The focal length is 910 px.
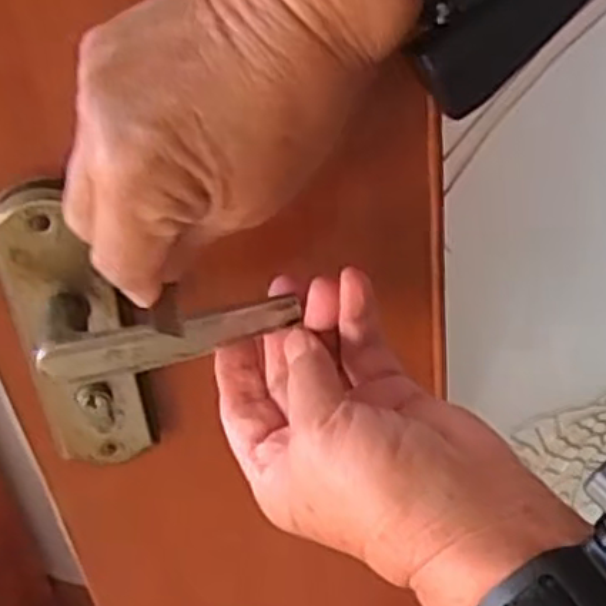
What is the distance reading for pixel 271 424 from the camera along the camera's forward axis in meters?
0.363

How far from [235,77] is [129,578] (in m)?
0.332

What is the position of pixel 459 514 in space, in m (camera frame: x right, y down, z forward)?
(0.051, 0.068, 0.290)

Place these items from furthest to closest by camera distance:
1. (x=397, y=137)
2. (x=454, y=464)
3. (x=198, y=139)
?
(x=397, y=137) > (x=454, y=464) > (x=198, y=139)

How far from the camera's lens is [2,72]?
0.347 metres

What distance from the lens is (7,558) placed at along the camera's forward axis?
1204 millimetres

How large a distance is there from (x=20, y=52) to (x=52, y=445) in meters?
0.191

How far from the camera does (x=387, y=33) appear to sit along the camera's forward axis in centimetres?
28.0

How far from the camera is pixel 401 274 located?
0.437m

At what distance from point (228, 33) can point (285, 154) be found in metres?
0.040

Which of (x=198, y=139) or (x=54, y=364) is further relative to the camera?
(x=54, y=364)

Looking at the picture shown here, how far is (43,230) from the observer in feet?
1.222

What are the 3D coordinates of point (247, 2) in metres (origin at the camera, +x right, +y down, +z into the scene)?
(-0.017, -0.091, 0.282)

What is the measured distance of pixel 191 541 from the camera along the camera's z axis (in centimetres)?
50.9

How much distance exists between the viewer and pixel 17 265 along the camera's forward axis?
381 mm

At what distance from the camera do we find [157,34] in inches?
11.42

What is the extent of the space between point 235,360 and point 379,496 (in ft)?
0.358

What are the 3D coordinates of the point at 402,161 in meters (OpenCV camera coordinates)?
(0.044, -0.062, 0.404)

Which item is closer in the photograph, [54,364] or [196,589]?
[54,364]

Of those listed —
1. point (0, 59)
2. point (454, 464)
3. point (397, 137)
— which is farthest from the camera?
point (397, 137)

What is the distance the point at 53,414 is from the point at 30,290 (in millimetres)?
73

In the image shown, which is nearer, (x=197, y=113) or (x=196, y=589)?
(x=197, y=113)

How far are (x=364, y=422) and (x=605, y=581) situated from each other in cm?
9.4
